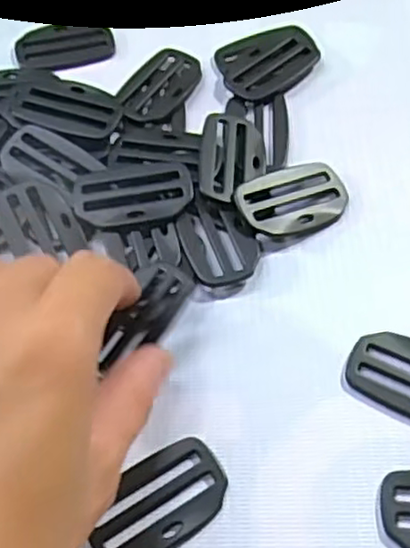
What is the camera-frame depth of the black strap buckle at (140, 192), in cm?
26.9
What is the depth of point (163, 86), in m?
0.301
